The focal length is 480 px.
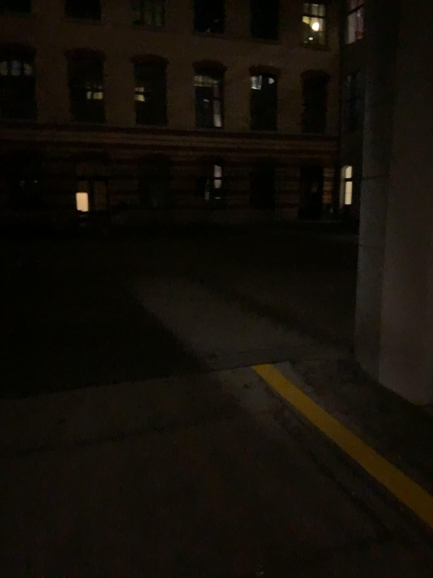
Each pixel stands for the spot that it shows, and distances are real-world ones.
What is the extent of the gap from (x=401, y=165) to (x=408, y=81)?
0.50 metres

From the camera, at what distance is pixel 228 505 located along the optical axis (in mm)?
2201

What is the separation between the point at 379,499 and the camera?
2256mm

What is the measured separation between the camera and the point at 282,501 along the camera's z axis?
2242 mm

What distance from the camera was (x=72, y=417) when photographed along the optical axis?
2996 mm

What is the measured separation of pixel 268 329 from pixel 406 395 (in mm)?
1861

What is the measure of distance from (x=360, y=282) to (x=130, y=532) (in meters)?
2.46

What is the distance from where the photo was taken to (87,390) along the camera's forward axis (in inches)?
134

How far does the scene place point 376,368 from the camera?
140 inches

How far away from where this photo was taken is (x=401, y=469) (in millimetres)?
2438

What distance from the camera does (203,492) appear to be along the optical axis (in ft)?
7.52

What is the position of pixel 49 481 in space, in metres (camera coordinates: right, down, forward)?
(-0.82, 0.97, 2.37)

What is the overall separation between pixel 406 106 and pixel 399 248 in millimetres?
885

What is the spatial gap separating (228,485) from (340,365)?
1740 millimetres

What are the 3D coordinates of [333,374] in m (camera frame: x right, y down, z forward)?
(0.89, 0.69, 3.63)

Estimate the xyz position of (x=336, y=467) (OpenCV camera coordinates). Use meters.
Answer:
(0.62, 0.95, 2.50)

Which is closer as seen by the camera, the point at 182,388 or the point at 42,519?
the point at 42,519

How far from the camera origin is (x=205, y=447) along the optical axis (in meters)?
2.68

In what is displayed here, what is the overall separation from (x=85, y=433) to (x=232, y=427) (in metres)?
0.86
